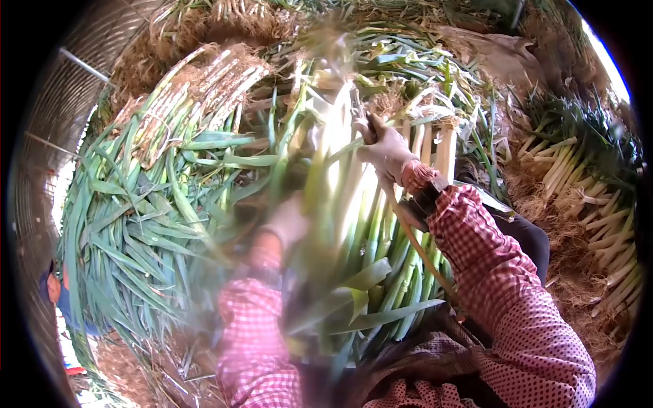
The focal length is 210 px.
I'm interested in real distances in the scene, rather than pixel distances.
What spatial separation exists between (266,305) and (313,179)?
25.7 cm

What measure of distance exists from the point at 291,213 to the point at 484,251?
12.56 inches

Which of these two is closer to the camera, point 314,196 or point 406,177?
point 406,177

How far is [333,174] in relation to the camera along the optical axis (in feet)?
1.475

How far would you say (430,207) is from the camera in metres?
0.284

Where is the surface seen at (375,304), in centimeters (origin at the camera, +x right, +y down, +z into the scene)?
(8.5, 17.9, 39.6)

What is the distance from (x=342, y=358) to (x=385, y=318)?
0.456 ft

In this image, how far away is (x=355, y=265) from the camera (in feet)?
1.370

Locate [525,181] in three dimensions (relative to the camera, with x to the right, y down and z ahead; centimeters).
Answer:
(72.1, -13.4, 52.7)

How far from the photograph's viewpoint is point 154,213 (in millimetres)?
352

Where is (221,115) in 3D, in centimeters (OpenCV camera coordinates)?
(-32.7, -29.6, 49.3)

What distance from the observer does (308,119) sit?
1.833 ft

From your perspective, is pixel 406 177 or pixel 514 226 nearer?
pixel 406 177

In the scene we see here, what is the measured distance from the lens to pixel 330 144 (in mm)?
457

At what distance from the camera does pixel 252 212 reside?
558 millimetres

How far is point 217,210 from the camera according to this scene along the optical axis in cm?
52.7

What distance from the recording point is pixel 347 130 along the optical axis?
1.617ft

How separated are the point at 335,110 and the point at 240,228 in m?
0.413

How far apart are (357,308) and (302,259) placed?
133 millimetres

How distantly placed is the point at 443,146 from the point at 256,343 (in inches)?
19.80
